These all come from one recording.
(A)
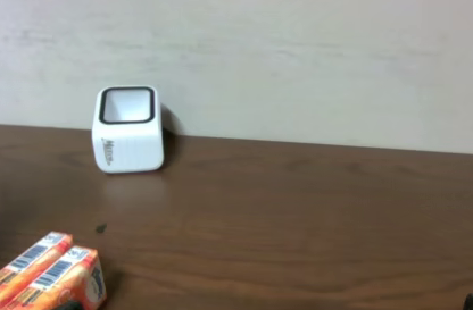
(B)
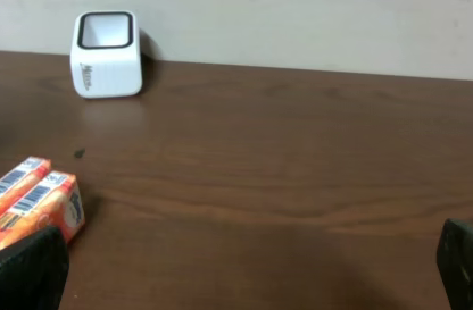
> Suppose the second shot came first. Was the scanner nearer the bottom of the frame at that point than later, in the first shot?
no
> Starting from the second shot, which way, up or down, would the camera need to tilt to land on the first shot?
up
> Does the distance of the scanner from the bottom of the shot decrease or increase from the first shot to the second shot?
increase
